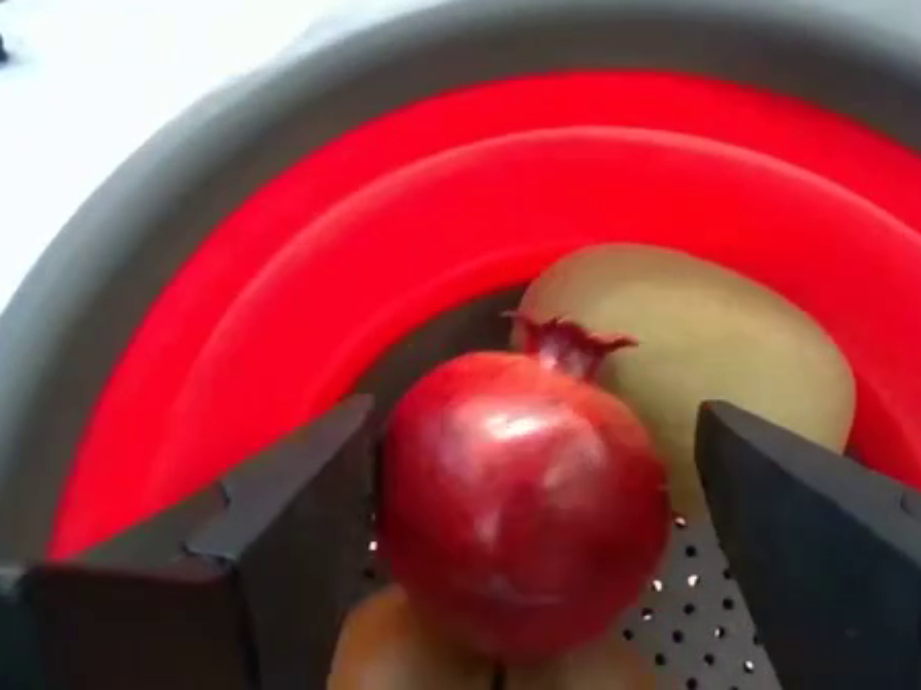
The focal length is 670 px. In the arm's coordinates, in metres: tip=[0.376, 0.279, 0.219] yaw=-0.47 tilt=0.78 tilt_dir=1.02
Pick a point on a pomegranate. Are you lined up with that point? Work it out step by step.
Pomegranate: at (522, 503)
Where the gripper would land, going straight down: (539, 441)
Offset right in the image ~ -0.006 m
Offset up in the image ~ -0.013 m
Image right, in the arm's axes = (cos(yaw), sin(yaw)) = (cos(-0.47), sin(-0.47)) = (0.892, -0.453)
Image up, in the arm's axes = (-sin(yaw), cos(yaw)) = (0.453, 0.892)
Move = offset right * image right + offset up * image up = -0.006 * (0.892, -0.453) + (-0.013) * (0.453, 0.892) = (-0.011, -0.009) m
Target = tip + move = (0.376, 0.279) + (-0.011, -0.009) = (0.365, 0.270) m
Distance to move = sqrt((-0.011)**2 + (-0.009)**2) = 0.014 m
Lined up (within 0.02 m)? 0.014 < 0.02, so yes
